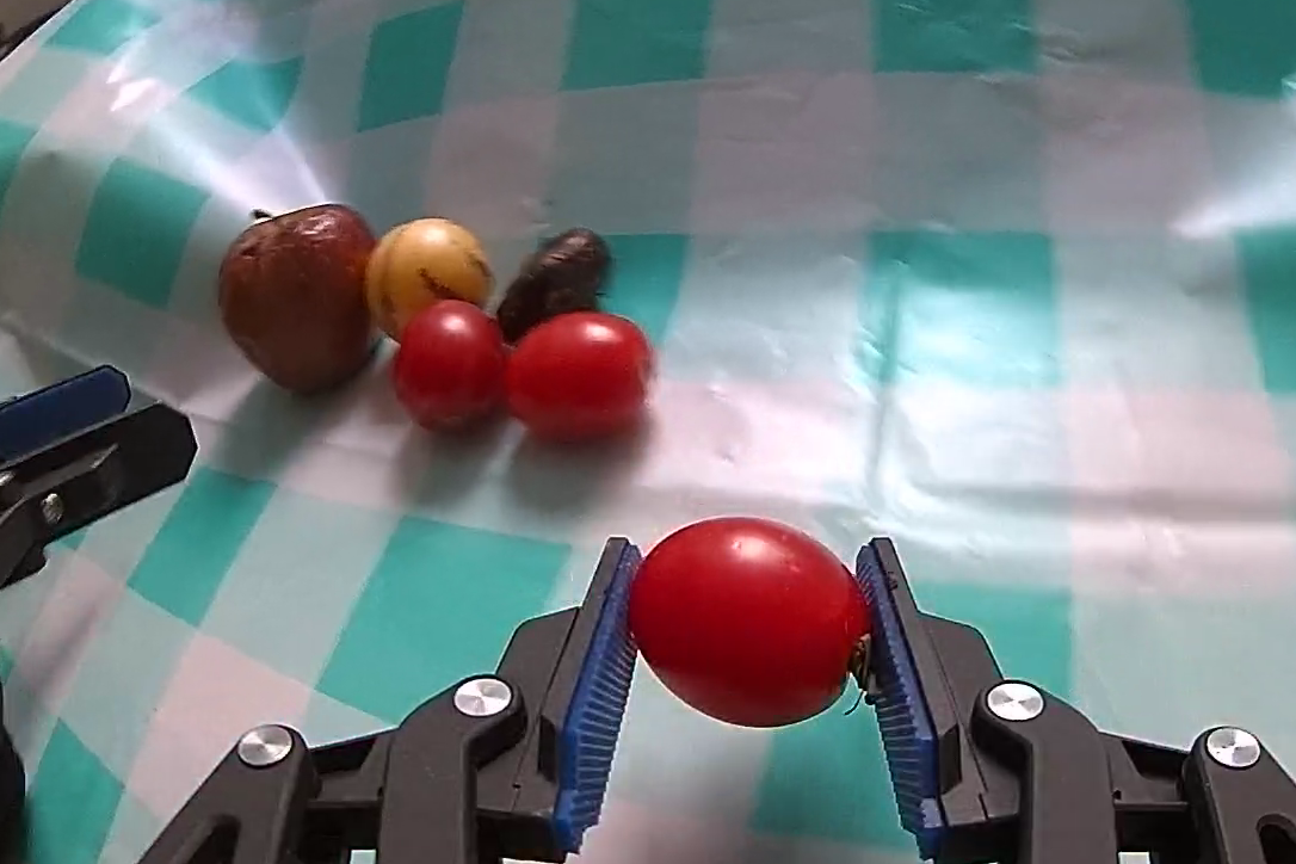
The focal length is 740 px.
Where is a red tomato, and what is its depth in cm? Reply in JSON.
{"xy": [747, 619], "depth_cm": 9.9}
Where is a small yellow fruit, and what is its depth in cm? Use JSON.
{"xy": [423, 264], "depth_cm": 21.0}
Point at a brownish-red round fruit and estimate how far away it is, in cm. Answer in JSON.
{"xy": [297, 318], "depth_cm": 20.5}
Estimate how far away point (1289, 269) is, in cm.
16.6
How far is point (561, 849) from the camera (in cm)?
6.5
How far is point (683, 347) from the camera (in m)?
0.212
